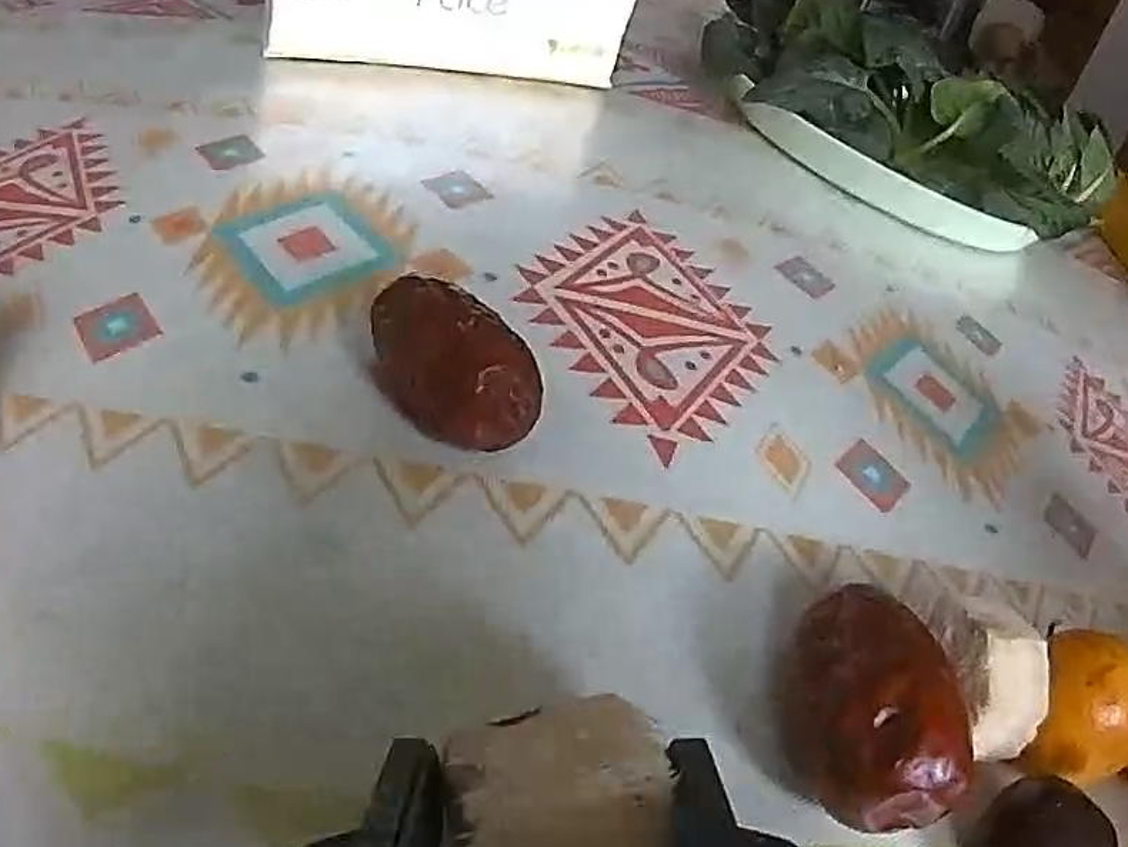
Pushing the pale banana chunk to the lone date moves it, in depth from the camera, farther
Vertical direction in the photo, the lone date to the pale banana chunk: down.
